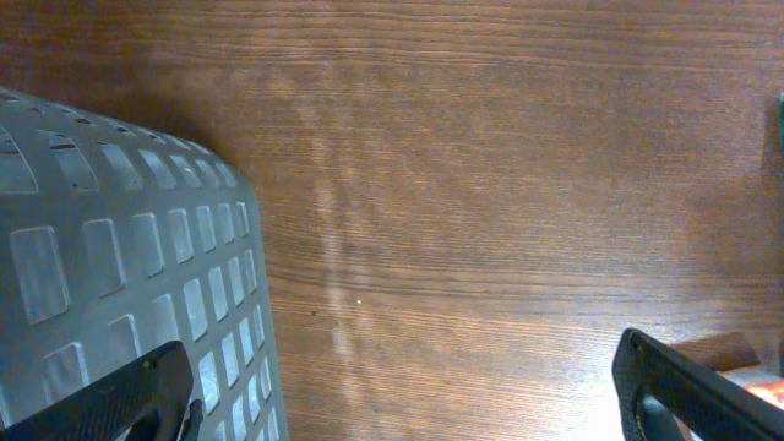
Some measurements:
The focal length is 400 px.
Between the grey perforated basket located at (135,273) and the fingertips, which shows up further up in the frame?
The grey perforated basket located at (135,273).
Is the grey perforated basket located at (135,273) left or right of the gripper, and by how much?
Left 9.6 centimetres.
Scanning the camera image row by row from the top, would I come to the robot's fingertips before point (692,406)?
Yes.
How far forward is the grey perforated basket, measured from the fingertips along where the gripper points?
~5.3 centimetres.
